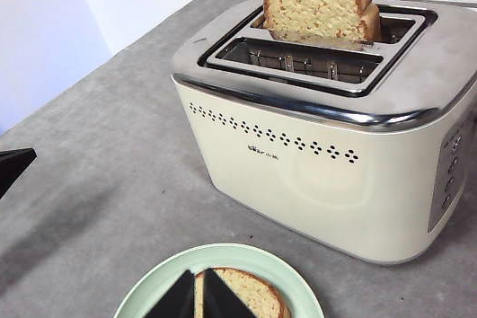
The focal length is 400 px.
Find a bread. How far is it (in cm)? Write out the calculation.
Position in the image: (310, 4)
Edge pixels: (263, 6), (375, 4)
Apparent size = sqrt((375 - 263)^2 + (6 - 4)^2) = 112 px
True size: about 9.3 cm
Depth = focal length * true size / apparent size = 400 * 9.3 / 112 = 33.2 cm
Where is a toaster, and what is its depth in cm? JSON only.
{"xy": [340, 139], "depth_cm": 27.7}
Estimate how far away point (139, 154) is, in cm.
60.6
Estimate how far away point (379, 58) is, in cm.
29.4
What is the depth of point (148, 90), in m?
0.730
